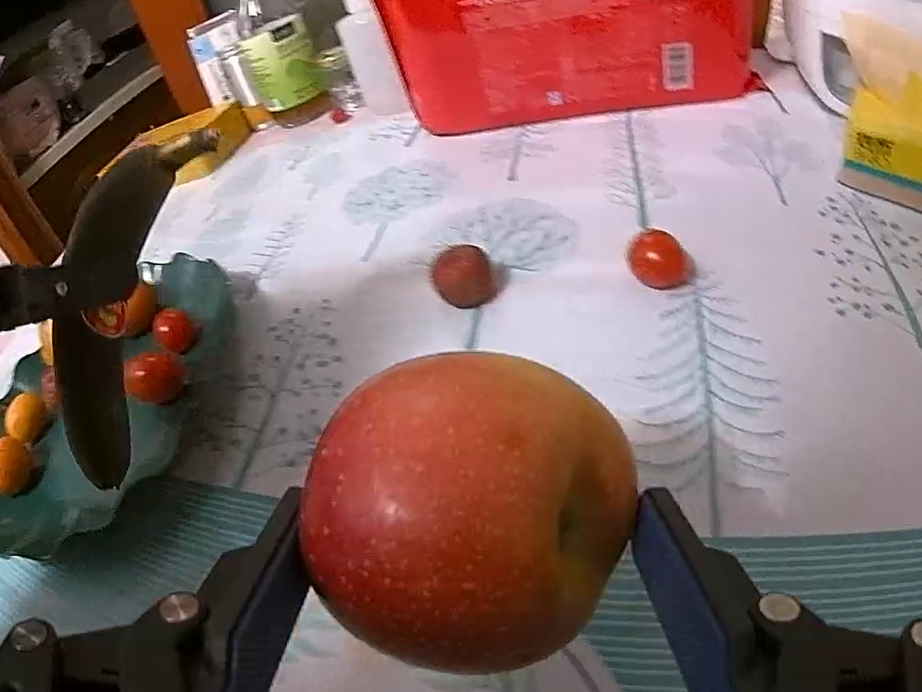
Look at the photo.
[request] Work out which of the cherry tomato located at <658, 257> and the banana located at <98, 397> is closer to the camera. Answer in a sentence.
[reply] Comparing how far the cherry tomato located at <658, 257> and the banana located at <98, 397> are from the camera, the nearer is the banana.
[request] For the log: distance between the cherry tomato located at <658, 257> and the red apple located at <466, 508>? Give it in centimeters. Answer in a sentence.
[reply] The cherry tomato located at <658, 257> and the red apple located at <466, 508> sit about 20.0 centimeters from each other.
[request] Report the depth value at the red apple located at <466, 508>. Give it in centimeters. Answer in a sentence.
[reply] The red apple located at <466, 508> sits 8.9 centimeters from the camera.
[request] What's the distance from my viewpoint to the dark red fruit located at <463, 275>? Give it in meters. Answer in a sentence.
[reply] From the viewpoint of this photo, the dark red fruit located at <463, 275> is 0.273 meters away.
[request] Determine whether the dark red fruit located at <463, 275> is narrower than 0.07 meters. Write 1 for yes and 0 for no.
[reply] 1
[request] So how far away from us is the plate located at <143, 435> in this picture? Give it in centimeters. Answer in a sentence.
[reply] The camera sees the plate located at <143, 435> at a depth of 27.4 centimeters.
